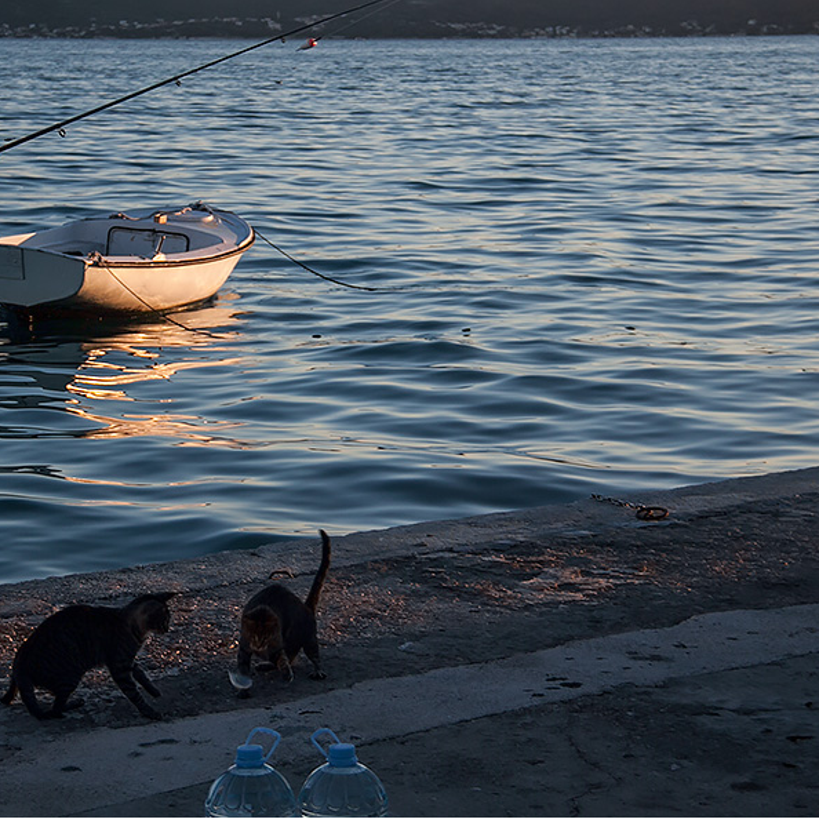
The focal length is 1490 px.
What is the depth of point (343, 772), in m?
3.400
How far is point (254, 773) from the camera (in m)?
3.385
